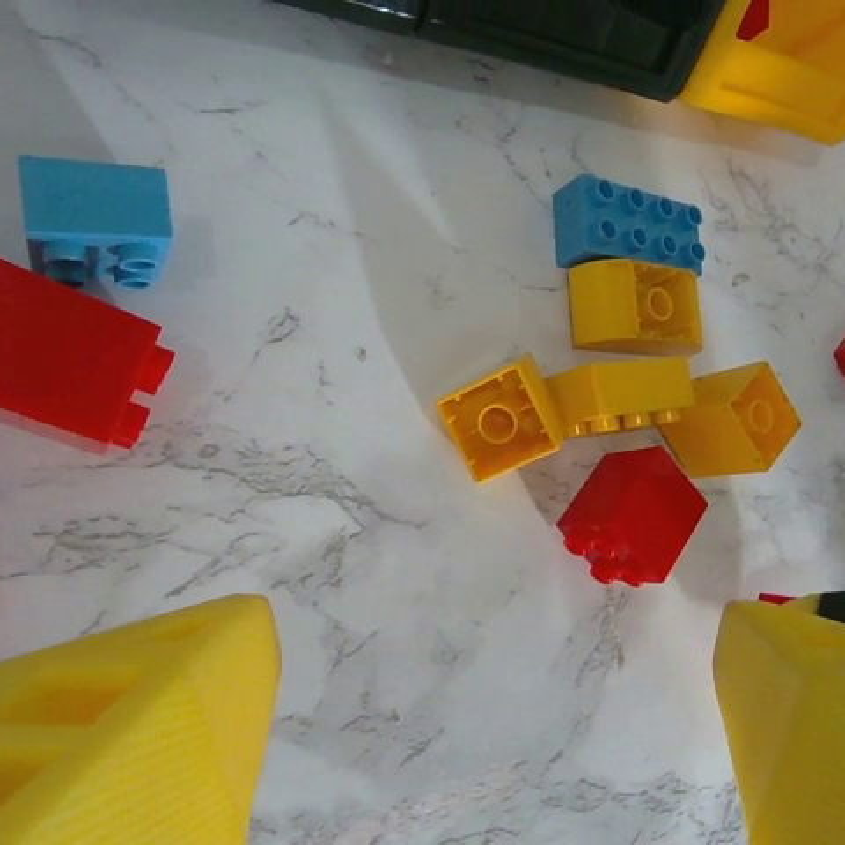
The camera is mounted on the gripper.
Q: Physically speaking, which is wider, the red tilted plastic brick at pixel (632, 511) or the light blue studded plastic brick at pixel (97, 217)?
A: the red tilted plastic brick
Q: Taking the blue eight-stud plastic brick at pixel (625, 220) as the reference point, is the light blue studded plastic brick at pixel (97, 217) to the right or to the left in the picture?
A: left
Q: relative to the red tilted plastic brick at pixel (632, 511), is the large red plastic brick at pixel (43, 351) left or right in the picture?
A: left
